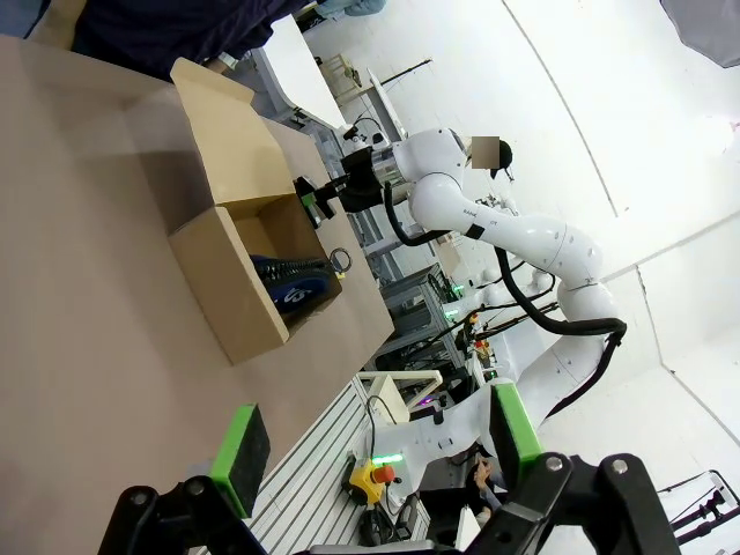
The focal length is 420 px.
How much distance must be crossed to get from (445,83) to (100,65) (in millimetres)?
4189

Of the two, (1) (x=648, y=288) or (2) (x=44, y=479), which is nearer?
(2) (x=44, y=479)

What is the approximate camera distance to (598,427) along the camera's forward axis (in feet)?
11.53

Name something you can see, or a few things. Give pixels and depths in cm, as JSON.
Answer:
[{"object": "box", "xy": [224, 288], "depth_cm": 47.7}]

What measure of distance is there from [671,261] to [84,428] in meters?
4.78

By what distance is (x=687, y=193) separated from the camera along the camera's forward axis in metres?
3.40

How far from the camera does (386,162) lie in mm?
807

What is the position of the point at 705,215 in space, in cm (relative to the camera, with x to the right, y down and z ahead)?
(352.1, -71.6, 335.6)

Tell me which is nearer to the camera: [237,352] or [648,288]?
[237,352]

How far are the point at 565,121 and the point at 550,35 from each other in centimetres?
96.9

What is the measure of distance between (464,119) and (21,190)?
4.31m

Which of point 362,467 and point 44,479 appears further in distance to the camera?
point 362,467

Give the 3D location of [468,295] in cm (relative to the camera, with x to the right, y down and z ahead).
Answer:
(64.9, 7.6, 271.1)

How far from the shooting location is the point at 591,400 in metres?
4.06

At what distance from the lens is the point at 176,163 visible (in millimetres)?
540

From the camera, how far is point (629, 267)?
3.79 metres

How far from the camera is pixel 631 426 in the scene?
3.20 metres

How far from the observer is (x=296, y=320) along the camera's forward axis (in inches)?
24.16
